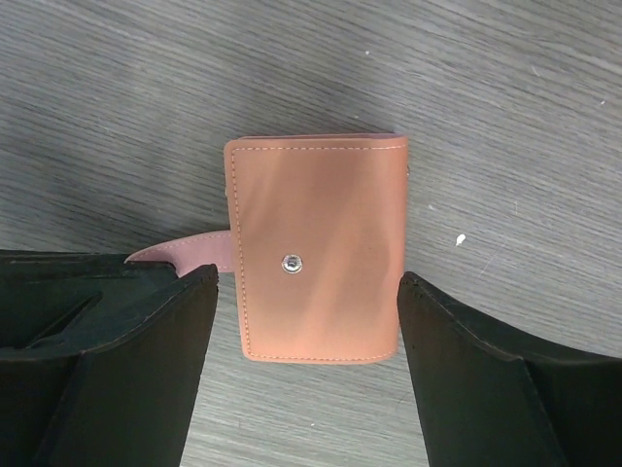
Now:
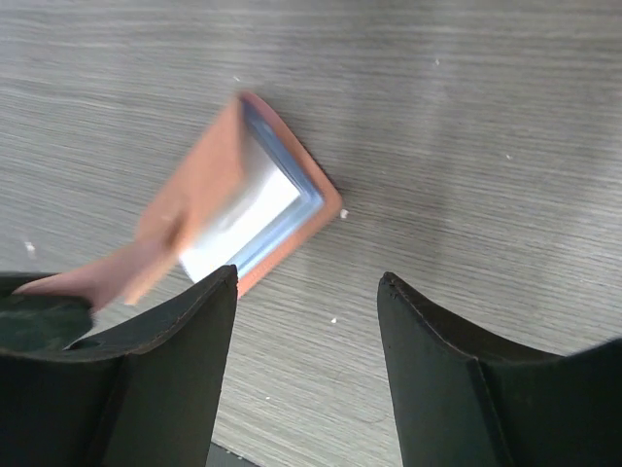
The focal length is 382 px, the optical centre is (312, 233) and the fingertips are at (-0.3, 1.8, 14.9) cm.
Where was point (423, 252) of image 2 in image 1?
[526, 282]
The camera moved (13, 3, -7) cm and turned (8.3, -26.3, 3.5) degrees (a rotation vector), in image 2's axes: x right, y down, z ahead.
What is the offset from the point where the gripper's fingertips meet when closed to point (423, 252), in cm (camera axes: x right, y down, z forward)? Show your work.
Match in image 1: (526, 282)
Lens distortion: small
With the camera's turn undone = (526, 282) rotated by (-8.3, 26.3, -3.5) degrees = (896, 356)
Shift in x = 896 − 423 = 473 px
Pixels from centre = 896 − 312 = 584 px
Depth = (focal length × move right − pixels from centre × move ahead) / shift = (382 × 13 − 584 × (-7)) / 473 = (4966 − (-4088)) / 473 = 9054 / 473 = 19.1 cm
Right of the camera = (x − centre x) × depth / focal length = (423 − 312) × 19.1 / 382 = 5.6 cm
Down from the camera = (y − centre y) × depth / focal length = (252 − 233) × 19.1 / 382 = 1.0 cm
From the fingertips = (right, down, depth) − fingertips = (5.6, 1.0, 19.1) − (-0.3, 1.8, 14.9) = (5.9, -0.8, 4.2) cm
Between the fingers? no
